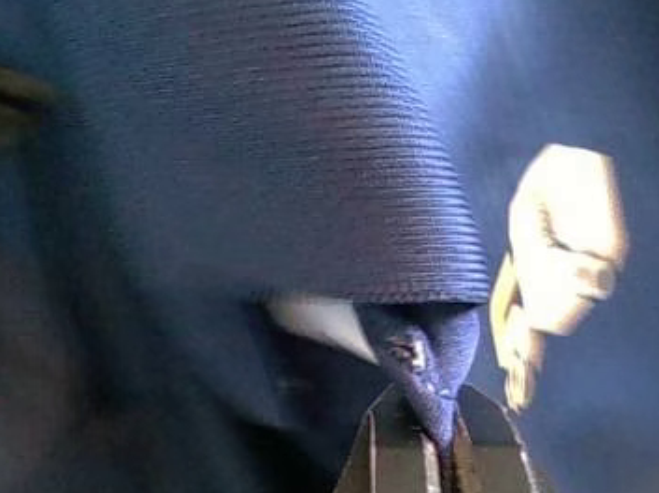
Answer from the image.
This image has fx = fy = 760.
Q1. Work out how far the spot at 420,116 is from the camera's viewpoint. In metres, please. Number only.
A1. 0.082

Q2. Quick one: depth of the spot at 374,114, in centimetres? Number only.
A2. 8.0

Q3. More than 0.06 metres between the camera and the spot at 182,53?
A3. yes

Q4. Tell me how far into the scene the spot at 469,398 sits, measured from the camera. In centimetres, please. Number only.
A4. 8.3

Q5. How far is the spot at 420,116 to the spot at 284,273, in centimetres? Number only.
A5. 2.5

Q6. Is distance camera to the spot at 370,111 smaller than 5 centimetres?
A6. no

